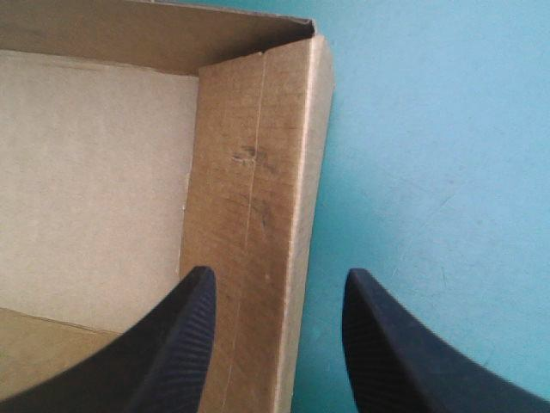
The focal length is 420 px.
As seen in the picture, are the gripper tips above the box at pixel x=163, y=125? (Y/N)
N
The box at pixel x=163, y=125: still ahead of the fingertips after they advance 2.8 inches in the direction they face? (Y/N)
Y
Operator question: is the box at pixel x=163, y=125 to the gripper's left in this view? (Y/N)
Y
